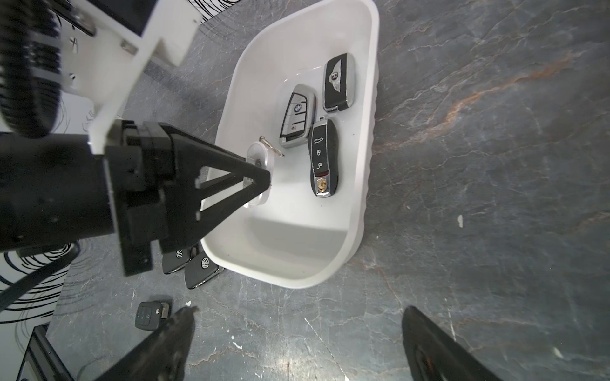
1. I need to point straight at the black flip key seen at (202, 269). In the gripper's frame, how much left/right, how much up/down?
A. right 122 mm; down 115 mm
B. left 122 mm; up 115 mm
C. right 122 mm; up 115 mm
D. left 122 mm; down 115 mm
D. left 122 mm; down 115 mm
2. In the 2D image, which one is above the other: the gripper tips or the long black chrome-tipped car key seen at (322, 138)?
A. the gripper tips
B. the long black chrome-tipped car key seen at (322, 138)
B. the long black chrome-tipped car key seen at (322, 138)
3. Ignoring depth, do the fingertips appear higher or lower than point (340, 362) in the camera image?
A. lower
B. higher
B. higher
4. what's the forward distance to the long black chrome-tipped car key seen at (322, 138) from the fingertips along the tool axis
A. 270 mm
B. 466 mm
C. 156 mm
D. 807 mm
C. 156 mm
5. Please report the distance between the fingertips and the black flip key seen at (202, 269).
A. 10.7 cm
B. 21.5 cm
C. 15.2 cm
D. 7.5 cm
B. 21.5 cm
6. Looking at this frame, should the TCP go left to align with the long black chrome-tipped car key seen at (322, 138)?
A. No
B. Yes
A. No
